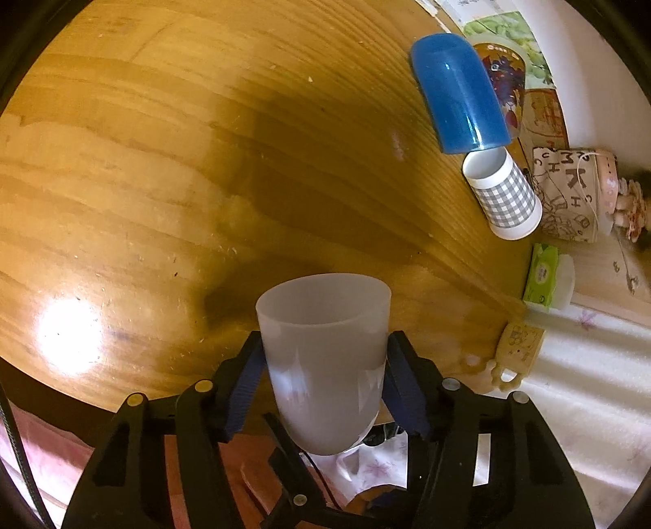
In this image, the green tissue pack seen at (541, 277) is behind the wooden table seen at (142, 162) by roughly 28cm.
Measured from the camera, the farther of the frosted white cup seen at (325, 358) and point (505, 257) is point (505, 257).
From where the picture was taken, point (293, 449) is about 10cm away.
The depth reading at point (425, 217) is 18cm.
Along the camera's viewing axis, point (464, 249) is 22cm out.
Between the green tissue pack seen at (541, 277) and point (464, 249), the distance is 33cm.
